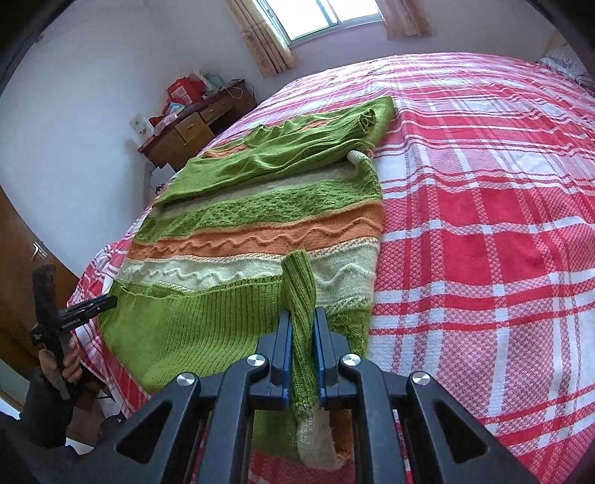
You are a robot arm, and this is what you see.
depth reading for the surface at (233, 174) (mm): 288
depth of the sweater at (241, 238) (mm): 197
distant one of the surface at (280, 381), the surface at (417, 278): surface at (417, 278)
the surface at (321, 188) observed depth (mm): 188
camera proximity the surface at (461, 192) vs the surface at (372, 357): surface at (372, 357)
